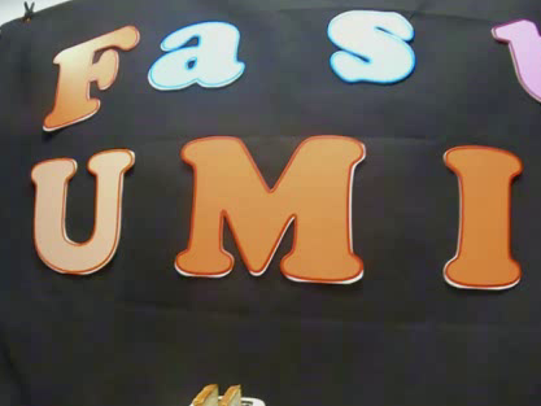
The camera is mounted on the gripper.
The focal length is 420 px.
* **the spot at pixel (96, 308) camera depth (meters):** 0.792
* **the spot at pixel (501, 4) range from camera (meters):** 0.859
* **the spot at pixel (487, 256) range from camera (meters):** 0.676
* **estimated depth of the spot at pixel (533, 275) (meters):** 0.653
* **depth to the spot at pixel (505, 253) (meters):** 0.673
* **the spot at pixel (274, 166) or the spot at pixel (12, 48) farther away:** spot at pixel (12, 48)
